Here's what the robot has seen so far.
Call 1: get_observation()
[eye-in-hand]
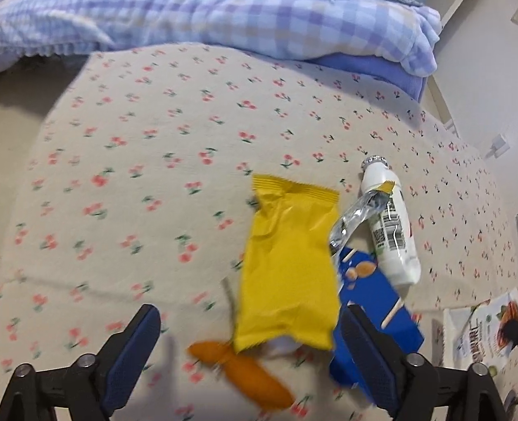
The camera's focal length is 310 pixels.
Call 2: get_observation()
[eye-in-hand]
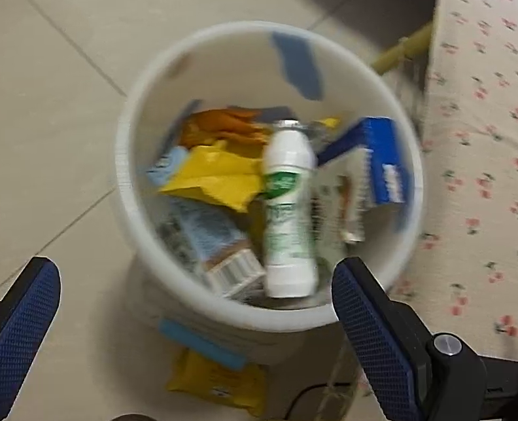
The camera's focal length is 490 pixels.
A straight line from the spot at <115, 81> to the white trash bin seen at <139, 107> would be 0.391 m long.
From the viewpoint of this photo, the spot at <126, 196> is 0.188 m away.
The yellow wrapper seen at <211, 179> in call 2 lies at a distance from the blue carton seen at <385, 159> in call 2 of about 0.108 m.
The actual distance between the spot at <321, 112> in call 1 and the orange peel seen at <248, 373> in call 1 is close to 0.257 m.
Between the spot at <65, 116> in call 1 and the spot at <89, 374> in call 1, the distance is 0.264 m.
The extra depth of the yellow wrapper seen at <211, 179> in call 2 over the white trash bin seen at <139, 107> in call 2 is 0.049 m.
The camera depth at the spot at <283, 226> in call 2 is 0.248 m.
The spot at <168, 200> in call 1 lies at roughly 0.176 m from the camera.
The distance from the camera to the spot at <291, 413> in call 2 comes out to 0.468 m.
